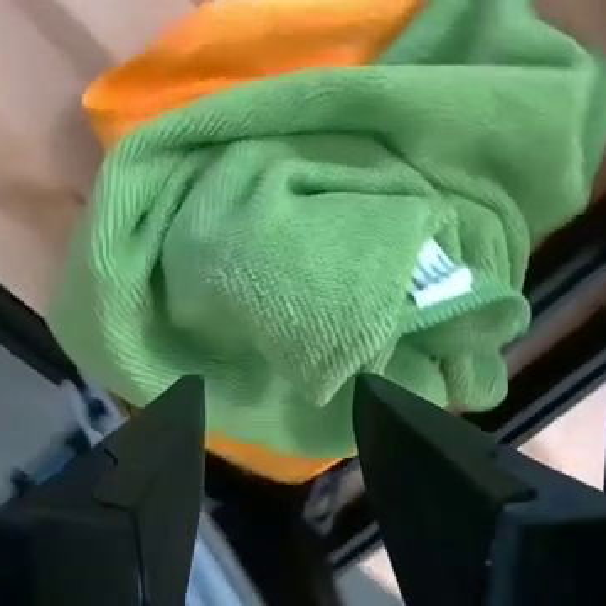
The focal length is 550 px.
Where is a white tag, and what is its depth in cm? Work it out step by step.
Location: (440, 276)
Edges: (428, 242), (446, 298)
Size in the image = √((446 − 428)² + (298 − 242)²) = 59 px
Real size ≈ 1.9 cm
Distance from the camera = focal length × real size ÷ size in the image = 550 × 1.9 ÷ 59 = 17.7 cm
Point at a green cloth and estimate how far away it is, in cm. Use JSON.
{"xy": [276, 196], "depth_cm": 16.2}
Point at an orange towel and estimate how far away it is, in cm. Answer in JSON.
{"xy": [243, 41], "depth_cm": 18.1}
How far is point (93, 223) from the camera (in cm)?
16.4
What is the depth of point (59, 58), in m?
0.19
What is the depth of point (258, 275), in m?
0.16
